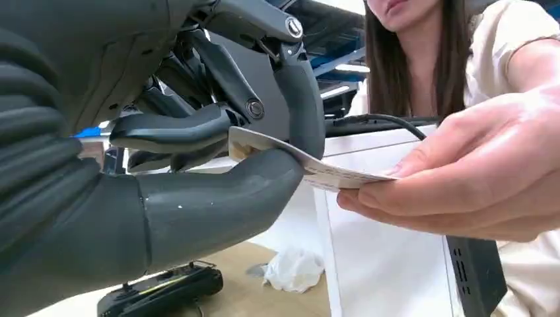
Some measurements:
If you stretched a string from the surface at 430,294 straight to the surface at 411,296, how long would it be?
around 0.031 m
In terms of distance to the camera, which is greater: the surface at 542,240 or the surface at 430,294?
the surface at 542,240
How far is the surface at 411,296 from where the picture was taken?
around 0.280 m
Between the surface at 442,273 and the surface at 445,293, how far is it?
around 0.023 m
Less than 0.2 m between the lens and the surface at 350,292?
no
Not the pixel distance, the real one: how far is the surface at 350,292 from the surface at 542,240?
around 0.411 m
